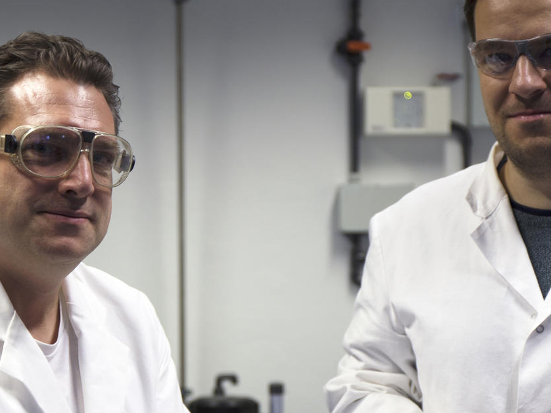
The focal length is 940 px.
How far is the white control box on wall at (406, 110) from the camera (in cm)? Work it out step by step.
Edges: (363, 110), (450, 110)
Actual span ≈ 30.0 cm
Span in the image = 450 - 363 = 87 px
Depth = focal length · actual span / span in the image = 940 · 30.0 / 87 = 324.1 cm
